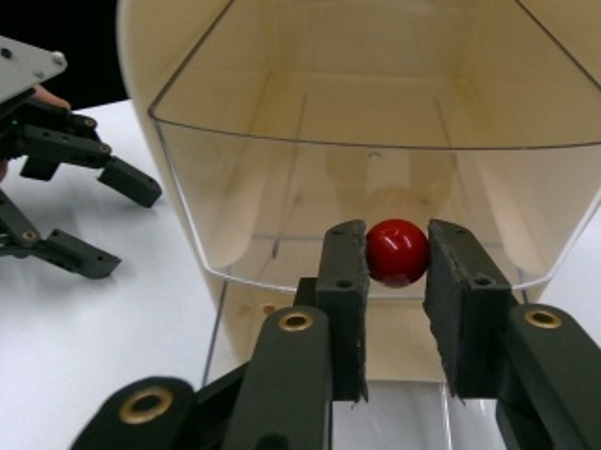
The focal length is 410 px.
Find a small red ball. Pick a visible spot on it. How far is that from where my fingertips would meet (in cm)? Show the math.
Where the fingertips would meet: pixel (394, 248), depth ≈ 11.2 cm
Small red ball: pixel (397, 252), depth ≈ 9.6 cm
Forward = object depth - fingertip depth = 9.6 - 11.2 = -1.6 cm
Right of the fingertips ≈ -0.1 cm
Down from the fingertips ≈ 0.0 cm
Straight-line distance = √(forward² + right² + down²) = √((-1.6)² + (-0.1)² + 0.0²) = 1.6 cm
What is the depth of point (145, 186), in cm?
29.6
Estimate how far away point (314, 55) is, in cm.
27.2
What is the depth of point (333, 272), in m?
0.078
